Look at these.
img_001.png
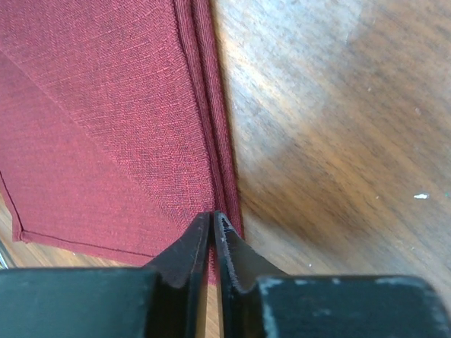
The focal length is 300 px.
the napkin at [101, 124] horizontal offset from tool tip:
Left 6.8 cm.
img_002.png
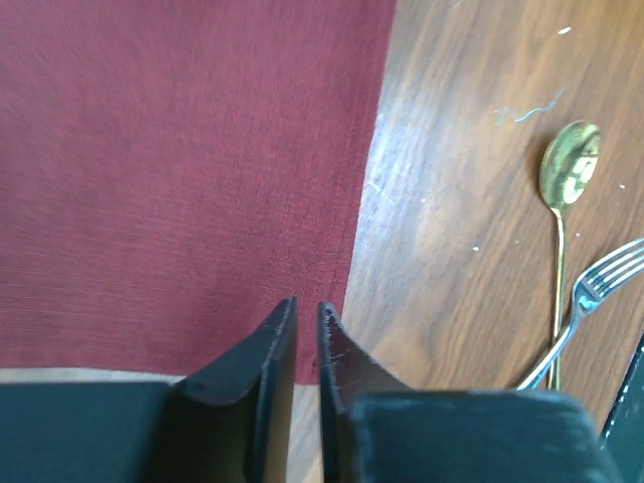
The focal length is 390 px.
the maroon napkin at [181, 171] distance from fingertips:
10.1 cm.
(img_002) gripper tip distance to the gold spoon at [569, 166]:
19.6 cm.
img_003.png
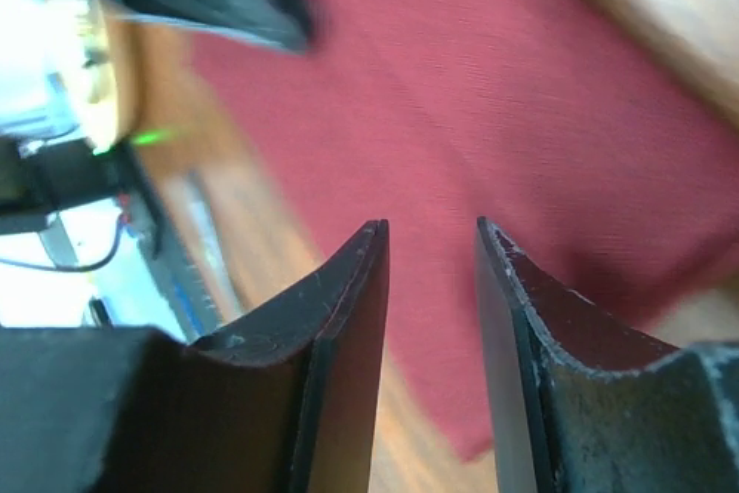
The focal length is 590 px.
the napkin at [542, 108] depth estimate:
15.4 cm.
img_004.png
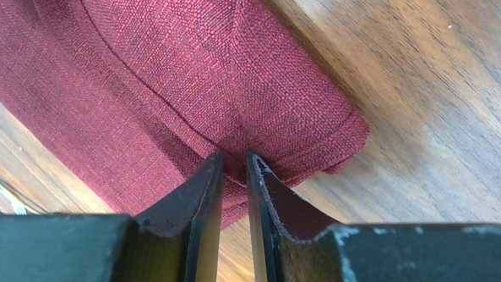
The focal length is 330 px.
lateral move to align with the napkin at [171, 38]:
Left 2.5 cm.
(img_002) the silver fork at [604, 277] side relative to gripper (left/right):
Right.
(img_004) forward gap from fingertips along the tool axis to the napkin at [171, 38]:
2.9 cm.
